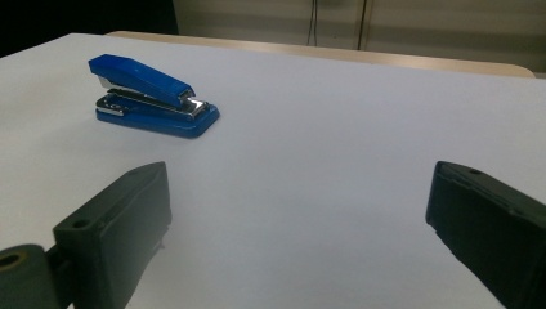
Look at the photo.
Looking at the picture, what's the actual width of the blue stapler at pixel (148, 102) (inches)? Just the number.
2.3
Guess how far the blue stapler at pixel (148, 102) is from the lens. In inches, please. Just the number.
10.8
